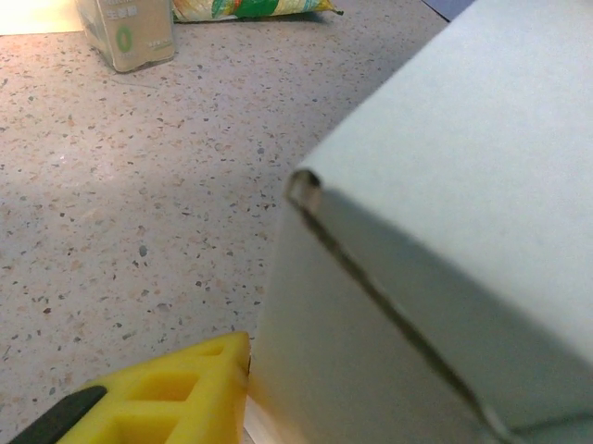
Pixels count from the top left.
Would a rule saying the gripper must be to the right of the small bottle near <131, 31>, in the camera's view, be satisfied?
yes

Suppose a grasp at the current spot misses the small bottle near <131, 31>. Seen from the camera, which side of the empty grasp is the small bottle near <131, 31> on, left or right?
left

